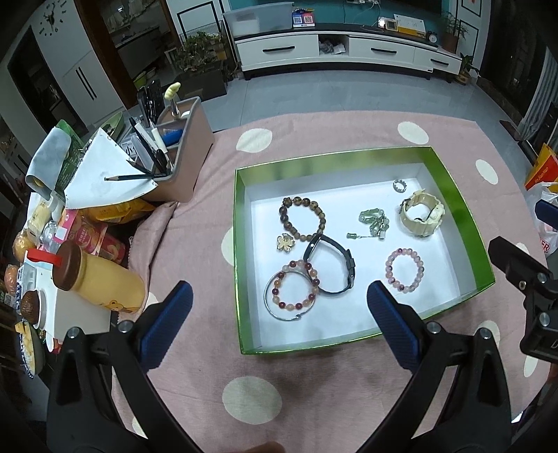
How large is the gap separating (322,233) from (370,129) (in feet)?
0.84

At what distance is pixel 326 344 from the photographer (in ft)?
0.49

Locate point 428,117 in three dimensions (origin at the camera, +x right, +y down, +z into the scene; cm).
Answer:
(34.6, -24.0, 36.5)

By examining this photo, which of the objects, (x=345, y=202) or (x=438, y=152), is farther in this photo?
(x=438, y=152)

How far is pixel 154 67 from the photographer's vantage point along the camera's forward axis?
2.20 metres

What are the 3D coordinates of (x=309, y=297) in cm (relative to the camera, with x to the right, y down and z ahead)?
(3.4, 8.5, 22.8)

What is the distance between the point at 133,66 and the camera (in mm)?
1716

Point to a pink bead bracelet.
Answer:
(404, 270)

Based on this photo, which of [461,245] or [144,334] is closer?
[144,334]

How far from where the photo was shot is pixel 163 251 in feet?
0.96

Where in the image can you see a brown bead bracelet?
(301, 217)

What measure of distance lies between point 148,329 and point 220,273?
0.673 feet

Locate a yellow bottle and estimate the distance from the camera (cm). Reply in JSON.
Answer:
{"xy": [101, 278], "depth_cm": 19.2}

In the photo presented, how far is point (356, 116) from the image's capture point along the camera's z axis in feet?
1.25

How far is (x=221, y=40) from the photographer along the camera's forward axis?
1186mm

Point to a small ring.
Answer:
(400, 184)

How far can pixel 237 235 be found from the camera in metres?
0.22

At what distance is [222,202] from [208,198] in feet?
0.09

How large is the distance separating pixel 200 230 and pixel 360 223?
22.7 cm

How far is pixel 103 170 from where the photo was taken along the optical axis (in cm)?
27.1

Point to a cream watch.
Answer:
(422, 216)

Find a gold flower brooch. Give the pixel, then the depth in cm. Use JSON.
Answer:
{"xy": [285, 242], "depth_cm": 26.3}

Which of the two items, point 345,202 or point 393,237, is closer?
point 393,237
